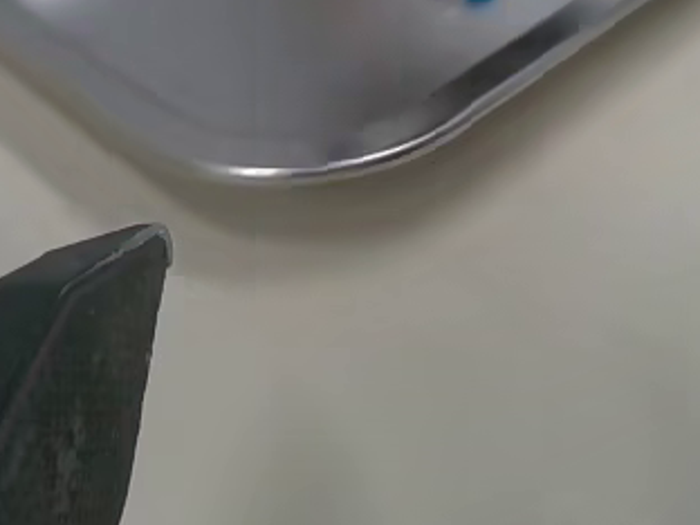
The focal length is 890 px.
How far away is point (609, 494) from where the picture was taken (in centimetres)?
14.0

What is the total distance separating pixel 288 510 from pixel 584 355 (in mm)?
58

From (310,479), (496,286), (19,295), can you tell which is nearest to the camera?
(19,295)

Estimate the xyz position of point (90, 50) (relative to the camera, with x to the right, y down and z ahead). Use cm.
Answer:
(-6.7, -5.6, 23.0)

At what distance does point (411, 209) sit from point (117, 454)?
0.110 m

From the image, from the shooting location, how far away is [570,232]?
18.0 centimetres

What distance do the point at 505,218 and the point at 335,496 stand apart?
0.070m

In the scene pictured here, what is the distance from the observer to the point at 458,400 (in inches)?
6.06

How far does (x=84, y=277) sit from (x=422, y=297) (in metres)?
0.097

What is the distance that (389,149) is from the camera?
0.165 m

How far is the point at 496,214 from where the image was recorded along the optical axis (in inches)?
7.27

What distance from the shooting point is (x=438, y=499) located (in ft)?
0.466

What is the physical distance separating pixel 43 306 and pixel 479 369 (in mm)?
98

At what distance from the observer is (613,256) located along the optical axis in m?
0.175

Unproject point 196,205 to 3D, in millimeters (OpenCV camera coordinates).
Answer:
(-32, -12, 188)

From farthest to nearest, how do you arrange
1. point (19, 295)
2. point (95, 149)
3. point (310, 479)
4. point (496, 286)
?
point (95, 149) → point (496, 286) → point (310, 479) → point (19, 295)

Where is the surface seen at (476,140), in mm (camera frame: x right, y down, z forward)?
(30, -28, 201)

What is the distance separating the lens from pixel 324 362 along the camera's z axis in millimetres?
161

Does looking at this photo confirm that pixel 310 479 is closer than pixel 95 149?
Yes

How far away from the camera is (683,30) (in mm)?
231

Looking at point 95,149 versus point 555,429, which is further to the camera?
point 95,149

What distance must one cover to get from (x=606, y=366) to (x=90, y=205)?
11.0 centimetres

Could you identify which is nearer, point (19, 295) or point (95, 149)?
point (19, 295)
